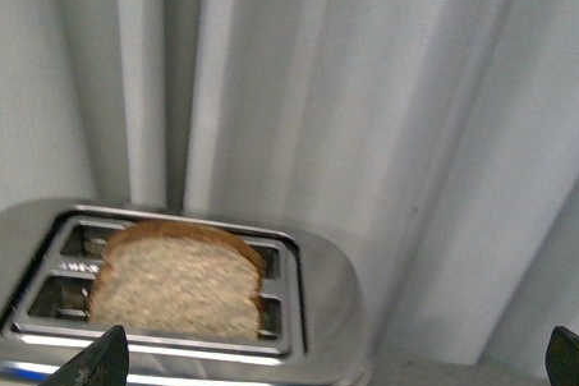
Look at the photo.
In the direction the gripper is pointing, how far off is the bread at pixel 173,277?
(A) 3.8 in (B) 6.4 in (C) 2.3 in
(B) 6.4 in
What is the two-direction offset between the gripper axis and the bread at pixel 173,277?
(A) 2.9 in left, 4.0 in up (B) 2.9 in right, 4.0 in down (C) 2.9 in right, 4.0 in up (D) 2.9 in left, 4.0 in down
(D) 2.9 in left, 4.0 in down
